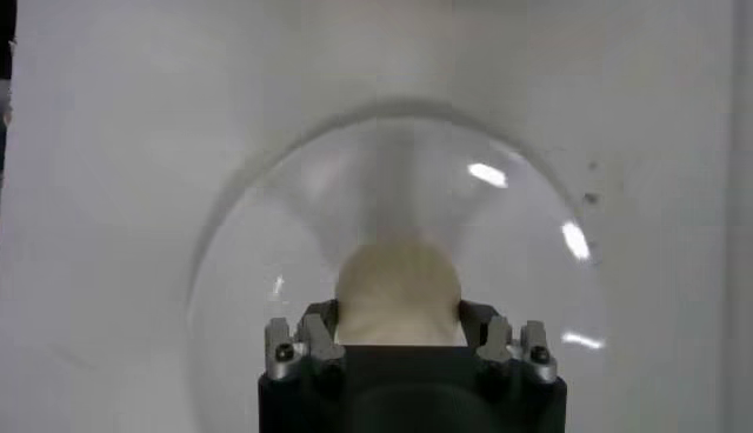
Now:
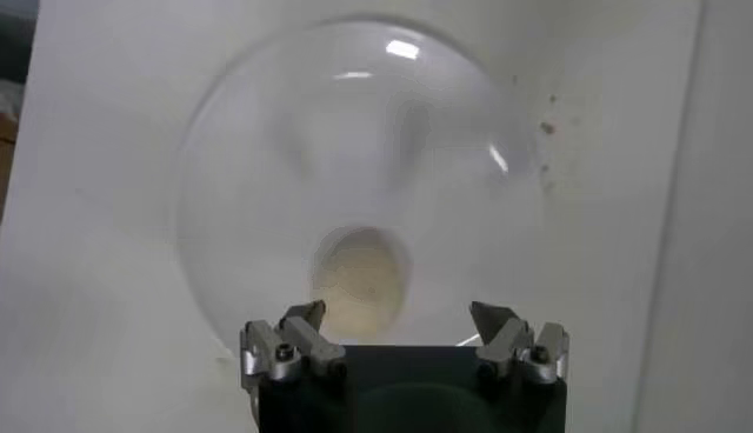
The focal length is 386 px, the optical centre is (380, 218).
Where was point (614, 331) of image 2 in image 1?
[688, 411]
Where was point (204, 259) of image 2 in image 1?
[228, 406]
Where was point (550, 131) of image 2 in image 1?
[593, 201]
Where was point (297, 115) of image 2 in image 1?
[318, 228]
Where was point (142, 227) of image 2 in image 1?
[154, 379]
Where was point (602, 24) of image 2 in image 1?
[636, 78]
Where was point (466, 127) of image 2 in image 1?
[506, 215]
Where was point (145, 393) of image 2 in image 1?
out of view
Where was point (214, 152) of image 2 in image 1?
[229, 285]
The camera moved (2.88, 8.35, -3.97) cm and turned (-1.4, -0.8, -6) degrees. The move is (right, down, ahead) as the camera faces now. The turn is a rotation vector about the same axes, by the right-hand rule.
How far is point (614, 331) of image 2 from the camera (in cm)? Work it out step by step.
Same point in image 1: (688, 411)
Lens distortion: small
Corrected for the turn = (688, 411) rotated by (1.4, 0.8, 6) degrees = (671, 433)
Disparity in y = 433 - 331 = 102 px
Pixels from centre = 433 - 218 = 215 px
Depth = (focal length * move down - pixels from centre * move ahead) / disparity = (386 * 8.35 - 215 * (-3.97)) / 102 = (3223.1 - (-853.55)) / 102 = 4076.65 / 102 = 40.0 cm
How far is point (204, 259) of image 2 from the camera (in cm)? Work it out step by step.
Same point in image 1: (228, 406)
Lens distortion: small
Corrected for the turn = (228, 406) rotated by (1.4, 0.8, 6) degrees = (218, 377)
Disparity in y = 377 - 259 = 118 px
Pixels from centre = 377 - 218 = 159 px
Depth = (focal length * move down - pixels from centre * move ahead) / disparity = (386 * 8.35 - 159 * (-3.97)) / 118 = (3223.1 - (-631.23)) / 118 = 3854.33 / 118 = 32.7 cm
